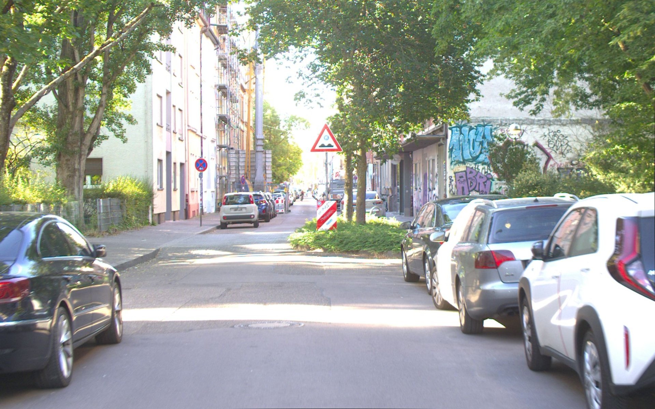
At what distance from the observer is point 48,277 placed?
899cm

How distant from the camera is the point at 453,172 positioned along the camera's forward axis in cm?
4978

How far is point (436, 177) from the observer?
57016mm

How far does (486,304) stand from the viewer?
12.0m

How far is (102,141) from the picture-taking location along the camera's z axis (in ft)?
127

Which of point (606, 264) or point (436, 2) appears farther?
point (436, 2)

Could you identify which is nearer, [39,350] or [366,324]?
[39,350]

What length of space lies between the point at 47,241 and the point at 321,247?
20426 millimetres

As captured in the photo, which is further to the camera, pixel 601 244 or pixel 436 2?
pixel 436 2

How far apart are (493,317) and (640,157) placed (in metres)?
16.0

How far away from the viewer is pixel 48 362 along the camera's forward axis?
8.64 metres

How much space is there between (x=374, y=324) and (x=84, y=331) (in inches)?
184

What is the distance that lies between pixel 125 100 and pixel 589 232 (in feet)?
105

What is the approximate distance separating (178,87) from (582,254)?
46.1m

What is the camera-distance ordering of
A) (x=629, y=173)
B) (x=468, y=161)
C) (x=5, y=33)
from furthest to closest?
(x=468, y=161)
(x=629, y=173)
(x=5, y=33)

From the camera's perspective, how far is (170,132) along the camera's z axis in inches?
1996

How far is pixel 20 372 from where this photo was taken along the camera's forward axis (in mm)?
8371

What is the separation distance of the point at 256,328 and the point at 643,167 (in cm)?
1280

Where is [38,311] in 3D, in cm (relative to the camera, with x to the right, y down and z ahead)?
(-208, 80, 849)

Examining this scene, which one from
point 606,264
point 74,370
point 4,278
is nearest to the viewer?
point 606,264

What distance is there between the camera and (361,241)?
2859 centimetres

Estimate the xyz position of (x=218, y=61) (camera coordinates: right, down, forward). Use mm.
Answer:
(-6828, -8823, 74769)

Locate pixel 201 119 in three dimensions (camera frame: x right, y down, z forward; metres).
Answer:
(-6.74, -4.38, 63.67)
